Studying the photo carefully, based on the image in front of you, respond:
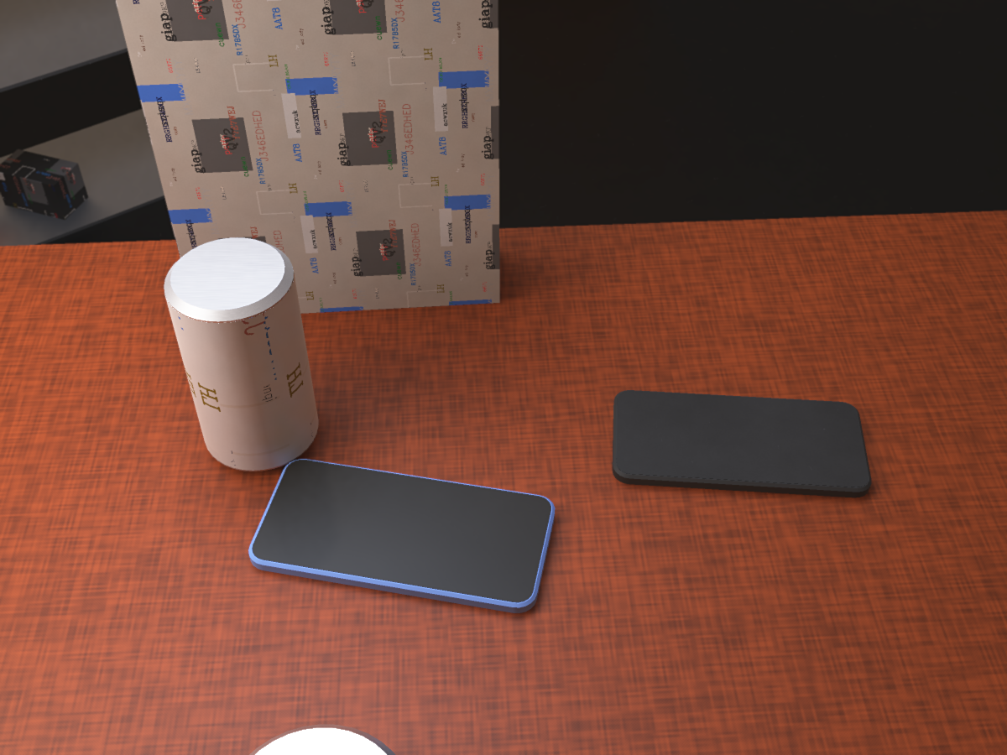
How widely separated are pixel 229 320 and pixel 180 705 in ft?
0.615

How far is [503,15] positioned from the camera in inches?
98.08

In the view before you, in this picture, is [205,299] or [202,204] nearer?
[205,299]

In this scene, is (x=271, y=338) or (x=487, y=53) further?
(x=487, y=53)

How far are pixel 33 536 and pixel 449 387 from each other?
249 millimetres

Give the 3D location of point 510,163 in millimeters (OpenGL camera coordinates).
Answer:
(13, 384, -2106)

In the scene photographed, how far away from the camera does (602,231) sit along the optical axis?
32.48 inches

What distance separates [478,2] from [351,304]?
22.3cm

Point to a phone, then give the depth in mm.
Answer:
(739, 444), 672 mm

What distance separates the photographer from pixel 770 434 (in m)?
0.678

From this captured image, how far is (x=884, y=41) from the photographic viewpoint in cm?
241.0

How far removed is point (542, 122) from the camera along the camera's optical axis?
2.201 meters

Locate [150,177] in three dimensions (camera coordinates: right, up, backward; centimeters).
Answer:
(-62.0, 35.2, -206.8)

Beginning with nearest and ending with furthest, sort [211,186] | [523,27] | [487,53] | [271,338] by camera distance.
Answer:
[271,338], [487,53], [211,186], [523,27]

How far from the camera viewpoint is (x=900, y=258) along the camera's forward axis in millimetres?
803

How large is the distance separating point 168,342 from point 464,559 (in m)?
0.260

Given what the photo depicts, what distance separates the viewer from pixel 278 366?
2.029ft

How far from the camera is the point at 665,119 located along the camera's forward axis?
2.206m
